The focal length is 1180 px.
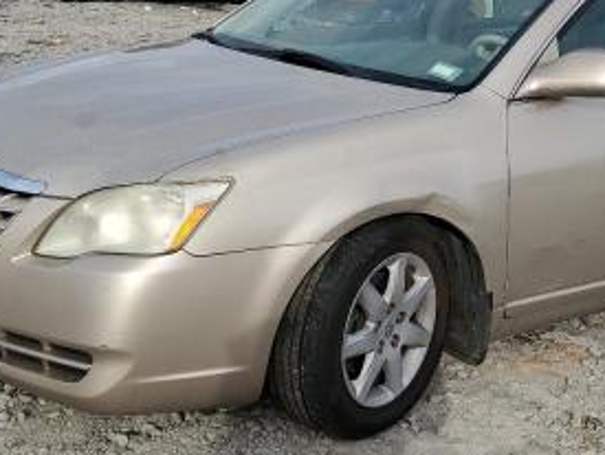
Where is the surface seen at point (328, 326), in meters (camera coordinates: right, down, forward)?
(0.08, 0.29, 3.42)

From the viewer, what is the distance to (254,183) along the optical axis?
330cm

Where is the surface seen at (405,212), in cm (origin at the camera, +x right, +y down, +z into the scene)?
(31, -5, 355)

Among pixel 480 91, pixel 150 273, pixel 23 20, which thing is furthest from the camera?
pixel 23 20

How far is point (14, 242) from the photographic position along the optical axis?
3.32 m

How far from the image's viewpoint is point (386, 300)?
3.61 metres

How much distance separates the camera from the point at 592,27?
4.14 m

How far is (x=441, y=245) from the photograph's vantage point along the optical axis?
3710 millimetres

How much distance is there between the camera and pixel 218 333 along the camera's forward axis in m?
3.31

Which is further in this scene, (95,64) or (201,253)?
(95,64)

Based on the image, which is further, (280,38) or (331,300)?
(280,38)

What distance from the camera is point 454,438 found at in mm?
3816

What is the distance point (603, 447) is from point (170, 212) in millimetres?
1652

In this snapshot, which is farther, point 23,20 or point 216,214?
point 23,20

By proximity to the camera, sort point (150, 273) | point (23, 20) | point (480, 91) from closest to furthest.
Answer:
1. point (150, 273)
2. point (480, 91)
3. point (23, 20)

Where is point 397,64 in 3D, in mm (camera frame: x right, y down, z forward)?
(328, -563, 4067)

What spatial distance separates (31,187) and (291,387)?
932 mm

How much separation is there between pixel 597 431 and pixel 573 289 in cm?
51

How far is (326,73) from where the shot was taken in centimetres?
405

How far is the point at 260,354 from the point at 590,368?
63.3 inches

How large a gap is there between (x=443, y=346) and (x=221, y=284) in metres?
0.98

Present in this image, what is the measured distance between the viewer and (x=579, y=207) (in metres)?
3.98

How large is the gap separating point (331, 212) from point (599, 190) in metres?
1.14
